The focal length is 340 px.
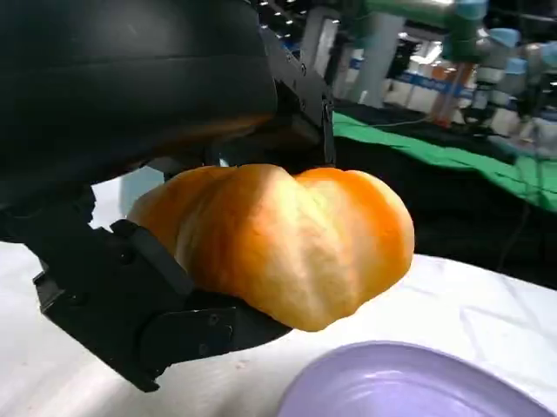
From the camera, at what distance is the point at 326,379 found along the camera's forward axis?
7.58 inches

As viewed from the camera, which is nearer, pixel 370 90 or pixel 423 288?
pixel 423 288

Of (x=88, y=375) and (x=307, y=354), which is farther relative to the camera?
(x=307, y=354)

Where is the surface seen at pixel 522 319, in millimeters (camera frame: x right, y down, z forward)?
(254, 117, 360)

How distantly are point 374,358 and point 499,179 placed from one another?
0.570 m

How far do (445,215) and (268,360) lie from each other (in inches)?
22.33

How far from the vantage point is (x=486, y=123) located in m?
1.026

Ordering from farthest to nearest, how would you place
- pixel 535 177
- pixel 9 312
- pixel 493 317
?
pixel 535 177 > pixel 493 317 > pixel 9 312

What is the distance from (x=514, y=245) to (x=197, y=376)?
2.184 ft

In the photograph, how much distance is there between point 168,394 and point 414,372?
0.149m

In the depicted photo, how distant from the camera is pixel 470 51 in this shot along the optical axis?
3.043ft

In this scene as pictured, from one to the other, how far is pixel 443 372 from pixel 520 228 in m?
0.549

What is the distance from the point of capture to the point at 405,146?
70.6cm

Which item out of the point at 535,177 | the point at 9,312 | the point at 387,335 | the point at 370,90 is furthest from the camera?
the point at 370,90

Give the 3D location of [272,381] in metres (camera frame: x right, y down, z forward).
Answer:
(-0.006, 0.107, 0.211)

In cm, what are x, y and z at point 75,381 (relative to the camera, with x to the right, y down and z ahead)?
(-10.9, 9.1, 17.8)

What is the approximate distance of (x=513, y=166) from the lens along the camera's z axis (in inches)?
31.73

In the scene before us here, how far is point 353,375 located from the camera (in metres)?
0.203

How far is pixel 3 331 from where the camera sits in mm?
195

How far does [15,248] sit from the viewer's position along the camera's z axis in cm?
26.5

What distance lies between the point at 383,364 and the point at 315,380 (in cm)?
5.2

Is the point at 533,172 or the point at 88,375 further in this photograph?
the point at 533,172

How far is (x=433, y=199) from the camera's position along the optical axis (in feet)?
2.215
